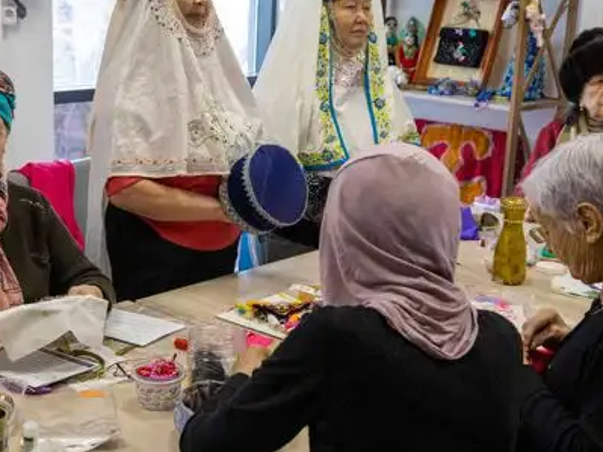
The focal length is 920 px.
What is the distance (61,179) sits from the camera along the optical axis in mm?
2814

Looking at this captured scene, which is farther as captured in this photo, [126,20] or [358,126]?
[358,126]

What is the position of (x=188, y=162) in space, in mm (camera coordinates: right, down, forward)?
(-264, -149, 2182)

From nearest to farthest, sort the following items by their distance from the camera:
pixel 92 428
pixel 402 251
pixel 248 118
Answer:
1. pixel 402 251
2. pixel 92 428
3. pixel 248 118

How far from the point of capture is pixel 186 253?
2.22m

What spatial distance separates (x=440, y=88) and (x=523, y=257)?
1.67m

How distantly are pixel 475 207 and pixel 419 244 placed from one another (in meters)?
1.68

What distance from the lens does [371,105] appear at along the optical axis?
8.75 feet

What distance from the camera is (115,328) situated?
6.21 feet

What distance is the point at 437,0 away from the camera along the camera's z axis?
13.0 feet

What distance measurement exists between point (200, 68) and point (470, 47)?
1858 mm

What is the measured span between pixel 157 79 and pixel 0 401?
0.99m

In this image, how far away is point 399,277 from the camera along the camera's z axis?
121 cm

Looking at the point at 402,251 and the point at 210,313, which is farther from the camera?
the point at 210,313

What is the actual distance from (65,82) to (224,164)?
1.76m

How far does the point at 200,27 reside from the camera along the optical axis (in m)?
2.30

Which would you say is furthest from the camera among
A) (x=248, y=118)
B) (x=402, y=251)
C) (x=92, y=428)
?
(x=248, y=118)

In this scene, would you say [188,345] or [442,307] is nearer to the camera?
[442,307]

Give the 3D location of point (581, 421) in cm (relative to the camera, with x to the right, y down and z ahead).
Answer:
(46, 32, 146)

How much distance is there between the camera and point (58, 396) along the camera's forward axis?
1604 mm

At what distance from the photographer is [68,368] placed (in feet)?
5.55

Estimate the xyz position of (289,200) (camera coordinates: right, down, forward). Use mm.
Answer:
(-26, -58, 2074)

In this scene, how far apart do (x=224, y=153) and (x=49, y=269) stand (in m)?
0.51
